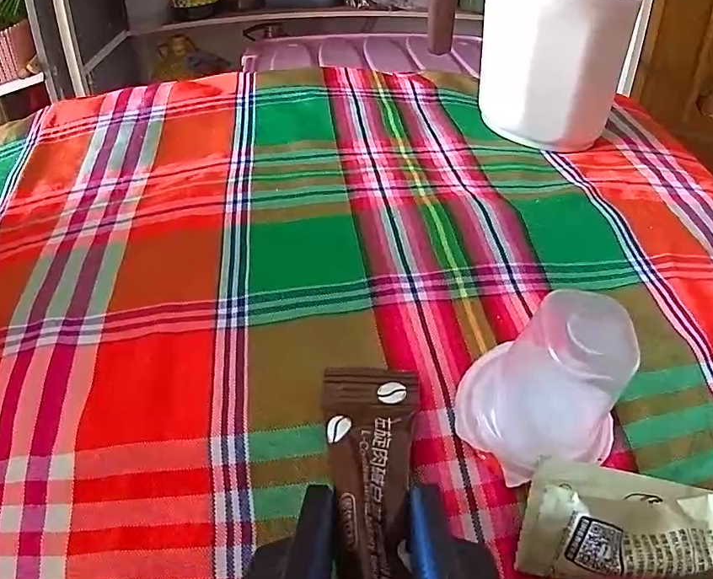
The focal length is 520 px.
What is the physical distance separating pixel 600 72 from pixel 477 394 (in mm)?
191

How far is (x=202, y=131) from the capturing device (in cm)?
26.5

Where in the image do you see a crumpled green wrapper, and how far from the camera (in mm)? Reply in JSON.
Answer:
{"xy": [647, 533], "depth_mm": 103}

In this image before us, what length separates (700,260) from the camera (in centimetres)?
19.6

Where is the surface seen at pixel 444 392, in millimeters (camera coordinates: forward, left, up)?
(147, -26, -29)

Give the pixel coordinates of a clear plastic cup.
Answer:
(546, 382)

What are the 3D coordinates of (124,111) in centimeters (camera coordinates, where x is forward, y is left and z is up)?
(27.7, 13.7, 11.0)

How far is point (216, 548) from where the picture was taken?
0.112 metres

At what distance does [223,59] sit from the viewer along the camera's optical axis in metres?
1.089

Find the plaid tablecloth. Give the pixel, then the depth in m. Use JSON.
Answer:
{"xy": [175, 293], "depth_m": 0.177}

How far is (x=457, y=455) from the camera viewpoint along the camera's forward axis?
0.131m

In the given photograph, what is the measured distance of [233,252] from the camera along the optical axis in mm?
193

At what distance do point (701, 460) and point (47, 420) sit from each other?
202 millimetres

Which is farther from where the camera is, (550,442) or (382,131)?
(382,131)

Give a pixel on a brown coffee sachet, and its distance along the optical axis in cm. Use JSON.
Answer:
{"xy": [369, 453], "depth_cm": 11.8}

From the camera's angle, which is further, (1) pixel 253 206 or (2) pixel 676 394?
(1) pixel 253 206

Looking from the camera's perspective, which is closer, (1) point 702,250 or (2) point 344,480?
(2) point 344,480

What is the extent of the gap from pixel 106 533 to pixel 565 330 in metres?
0.124

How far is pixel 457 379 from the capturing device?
0.491ft

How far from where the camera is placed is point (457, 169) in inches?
9.41
